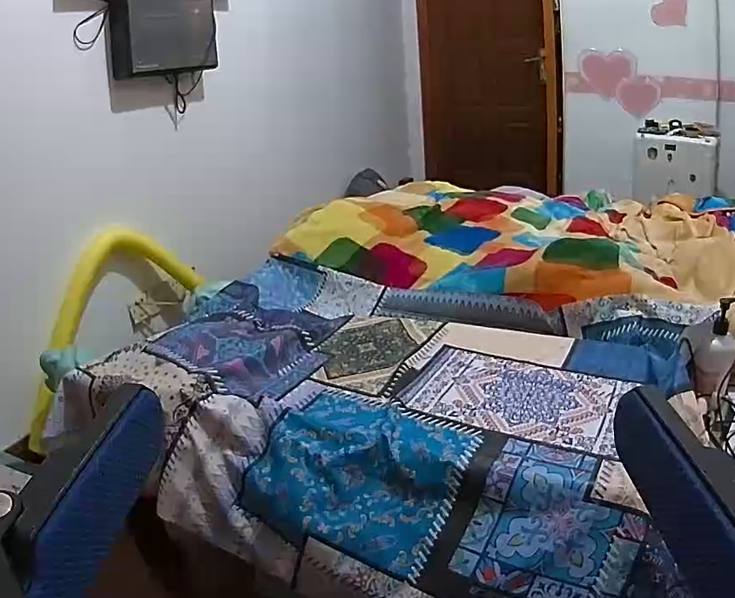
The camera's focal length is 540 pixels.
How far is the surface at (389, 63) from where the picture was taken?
About 2.97 m.
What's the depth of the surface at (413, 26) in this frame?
About 3.05 m.
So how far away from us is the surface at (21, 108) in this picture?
About 1.12 m.
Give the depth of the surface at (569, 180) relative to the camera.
About 2.42 m.
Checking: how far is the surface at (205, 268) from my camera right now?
About 1.87 m.
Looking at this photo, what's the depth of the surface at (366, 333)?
About 0.92 m.
